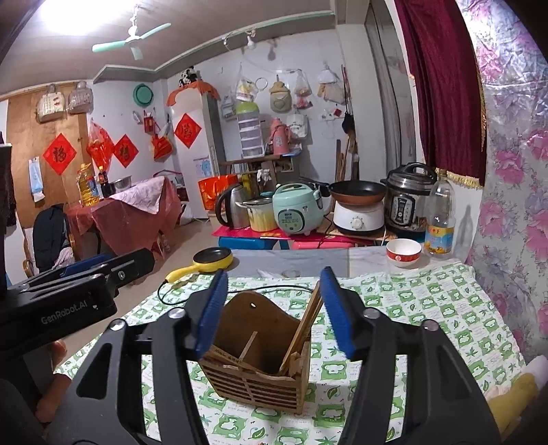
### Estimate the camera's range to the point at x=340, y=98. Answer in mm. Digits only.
1937

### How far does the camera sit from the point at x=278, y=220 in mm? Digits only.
903

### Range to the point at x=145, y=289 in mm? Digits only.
1393

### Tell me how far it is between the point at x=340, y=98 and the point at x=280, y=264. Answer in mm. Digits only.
2026

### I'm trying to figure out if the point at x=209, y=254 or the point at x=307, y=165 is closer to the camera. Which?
point at x=209, y=254

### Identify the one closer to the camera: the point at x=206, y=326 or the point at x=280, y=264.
point at x=206, y=326

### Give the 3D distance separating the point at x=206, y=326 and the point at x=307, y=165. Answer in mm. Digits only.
2432

